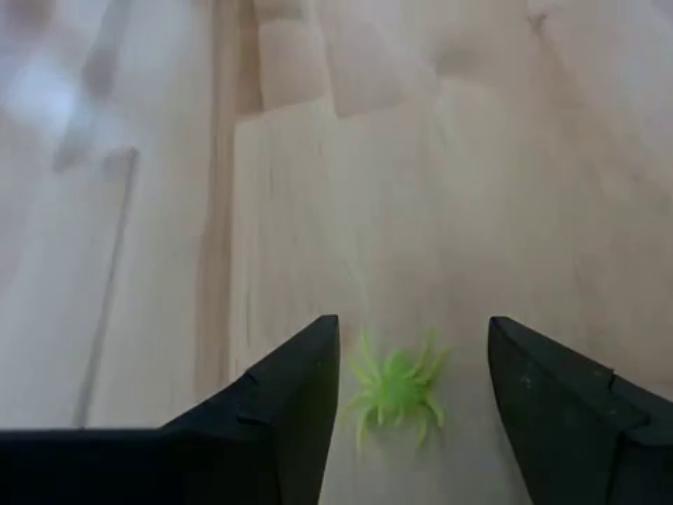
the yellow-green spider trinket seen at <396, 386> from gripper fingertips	0.016 m
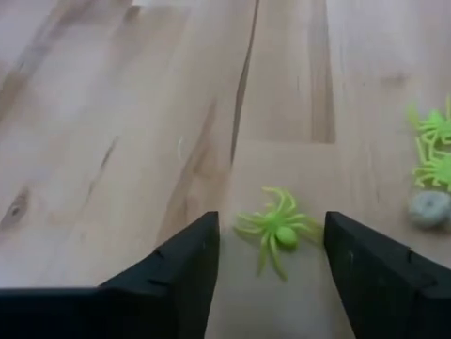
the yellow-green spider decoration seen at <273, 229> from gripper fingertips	0.002 m
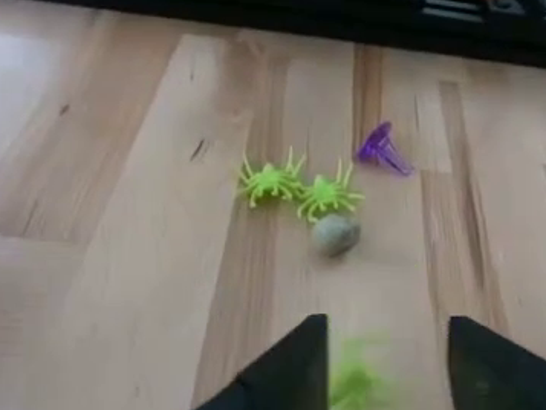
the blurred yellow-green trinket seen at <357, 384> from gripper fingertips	0.042 m
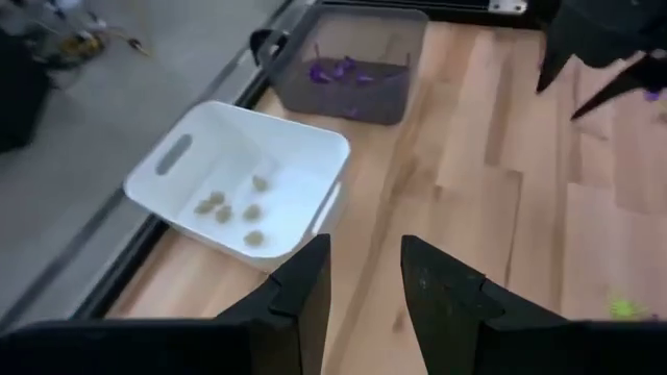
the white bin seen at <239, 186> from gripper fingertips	0.317 m
